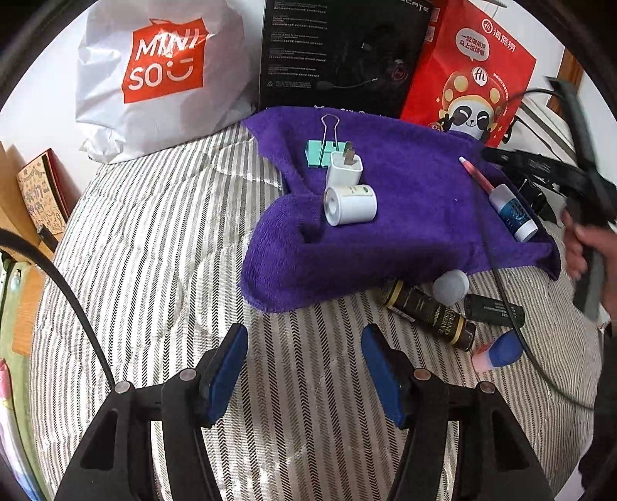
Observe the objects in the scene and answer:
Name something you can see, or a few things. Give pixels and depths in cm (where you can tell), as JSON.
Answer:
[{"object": "white plug adapter", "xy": [345, 166], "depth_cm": 17.5}, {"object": "red panda bag", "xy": [471, 77]}, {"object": "green binder clip", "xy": [322, 152], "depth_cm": 20.5}, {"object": "black box", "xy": [339, 50]}, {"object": "Miniso bag", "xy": [162, 77]}, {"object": "grey ball", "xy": [450, 286], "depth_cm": 14.1}]

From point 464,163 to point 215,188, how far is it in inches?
13.49

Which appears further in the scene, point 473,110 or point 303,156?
point 473,110

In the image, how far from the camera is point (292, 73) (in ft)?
0.723

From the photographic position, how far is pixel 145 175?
0.651ft

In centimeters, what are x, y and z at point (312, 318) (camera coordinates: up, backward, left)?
(-3.1, -14.1, -0.5)

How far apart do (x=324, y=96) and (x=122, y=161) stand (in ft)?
0.903

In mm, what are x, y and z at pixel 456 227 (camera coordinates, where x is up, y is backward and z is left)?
(40, -197, -150)

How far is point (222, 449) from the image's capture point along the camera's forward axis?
0.094 metres

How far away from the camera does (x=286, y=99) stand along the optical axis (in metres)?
0.251

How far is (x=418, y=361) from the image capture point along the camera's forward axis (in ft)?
0.430

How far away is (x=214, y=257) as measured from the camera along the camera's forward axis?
15.7 cm

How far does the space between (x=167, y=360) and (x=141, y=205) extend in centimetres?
14.6

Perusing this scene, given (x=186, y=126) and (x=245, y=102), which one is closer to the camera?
(x=186, y=126)

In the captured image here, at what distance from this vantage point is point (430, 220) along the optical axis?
0.195m

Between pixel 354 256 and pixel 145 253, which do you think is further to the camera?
pixel 145 253

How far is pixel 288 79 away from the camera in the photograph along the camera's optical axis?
22.7 centimetres

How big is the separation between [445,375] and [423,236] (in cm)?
11.4
